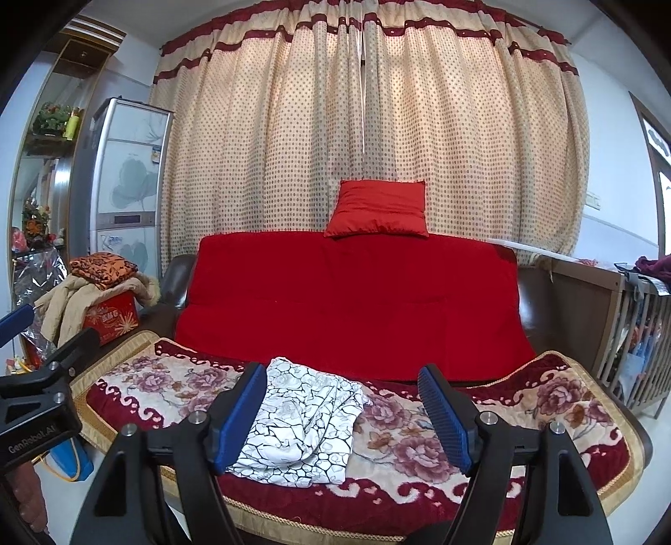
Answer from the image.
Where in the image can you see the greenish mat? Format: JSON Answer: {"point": null}
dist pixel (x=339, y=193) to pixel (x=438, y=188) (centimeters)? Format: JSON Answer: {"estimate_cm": 48.8}
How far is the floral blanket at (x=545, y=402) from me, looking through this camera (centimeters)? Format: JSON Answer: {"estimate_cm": 48.3}
